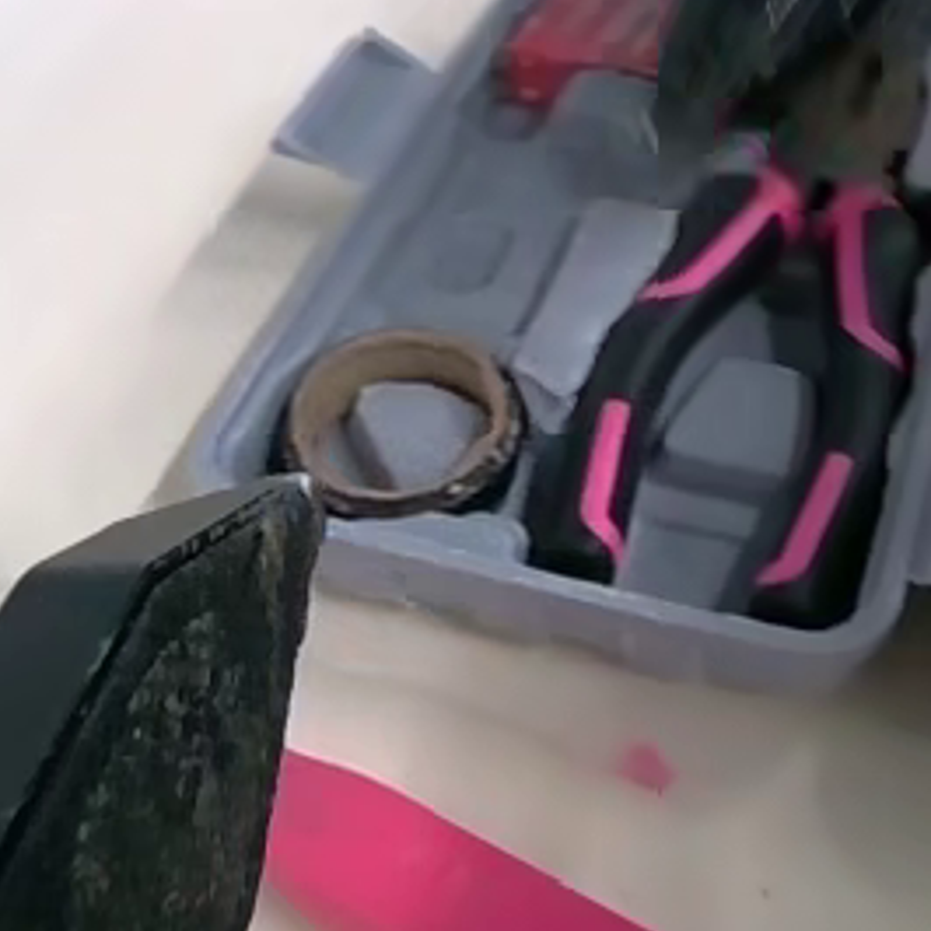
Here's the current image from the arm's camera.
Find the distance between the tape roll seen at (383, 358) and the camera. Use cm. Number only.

24.4

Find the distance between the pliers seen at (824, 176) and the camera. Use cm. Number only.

27.4

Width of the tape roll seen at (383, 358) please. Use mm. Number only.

40

